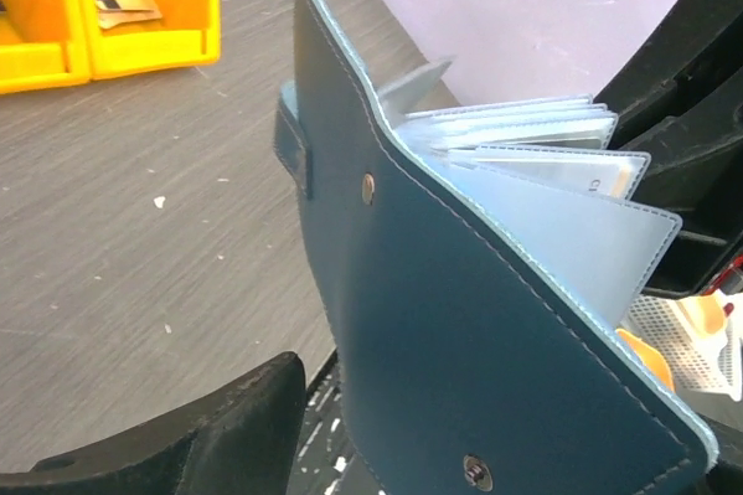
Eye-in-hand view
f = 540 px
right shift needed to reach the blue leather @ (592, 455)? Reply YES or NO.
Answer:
YES
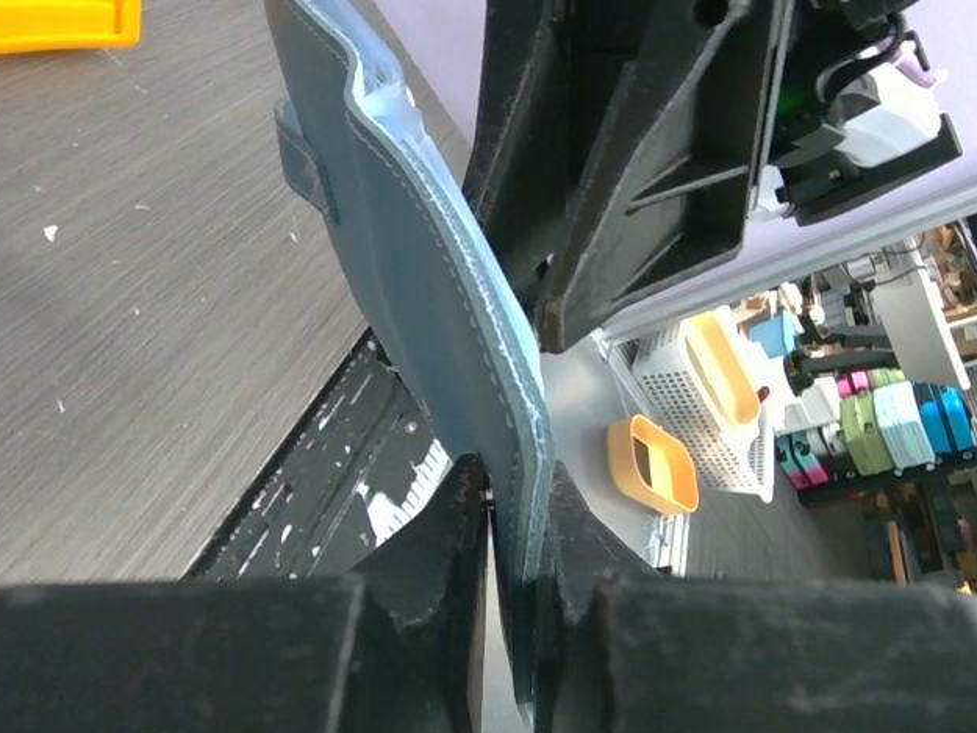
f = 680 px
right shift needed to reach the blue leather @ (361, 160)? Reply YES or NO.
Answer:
NO
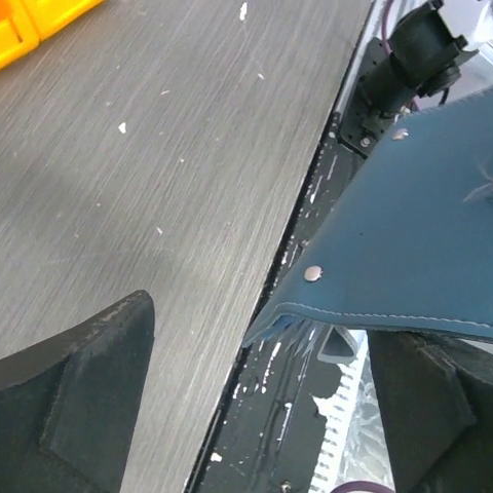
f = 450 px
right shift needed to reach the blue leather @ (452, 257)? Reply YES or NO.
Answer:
YES
